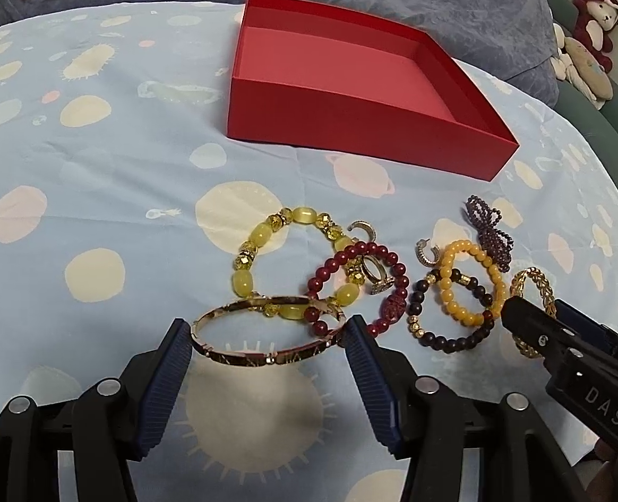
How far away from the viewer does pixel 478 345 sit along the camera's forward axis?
178mm

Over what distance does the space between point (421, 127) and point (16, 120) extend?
1.087 ft

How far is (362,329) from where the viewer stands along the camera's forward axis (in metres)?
0.108

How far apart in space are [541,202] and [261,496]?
0.359 m

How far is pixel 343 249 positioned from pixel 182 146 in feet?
0.413

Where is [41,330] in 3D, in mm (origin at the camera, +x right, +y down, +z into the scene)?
(-129, 42, 117)

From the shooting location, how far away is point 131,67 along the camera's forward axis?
239 millimetres

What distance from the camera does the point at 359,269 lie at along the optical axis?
179 mm

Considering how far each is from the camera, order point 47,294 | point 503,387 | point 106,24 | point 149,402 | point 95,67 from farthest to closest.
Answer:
1. point 106,24
2. point 95,67
3. point 503,387
4. point 47,294
5. point 149,402

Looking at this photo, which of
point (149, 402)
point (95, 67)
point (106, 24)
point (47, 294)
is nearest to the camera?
point (149, 402)

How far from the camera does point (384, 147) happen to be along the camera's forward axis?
0.230 metres

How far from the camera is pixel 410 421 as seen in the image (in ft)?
0.226

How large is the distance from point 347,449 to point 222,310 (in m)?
0.090

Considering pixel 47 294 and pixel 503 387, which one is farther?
pixel 503 387

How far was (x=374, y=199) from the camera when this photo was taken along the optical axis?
0.708 ft

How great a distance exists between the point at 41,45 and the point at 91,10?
0.433 ft

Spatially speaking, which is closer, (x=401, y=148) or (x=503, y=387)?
(x=503, y=387)

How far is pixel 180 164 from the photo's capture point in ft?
0.628

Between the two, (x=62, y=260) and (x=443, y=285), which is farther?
(x=443, y=285)

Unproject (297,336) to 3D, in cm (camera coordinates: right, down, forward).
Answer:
(-0.5, 4.1, 15.6)

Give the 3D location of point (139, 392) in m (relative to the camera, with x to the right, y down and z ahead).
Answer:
(-0.042, 0.037, 0.069)

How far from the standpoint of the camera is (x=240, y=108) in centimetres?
19.2

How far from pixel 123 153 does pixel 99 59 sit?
0.166 metres
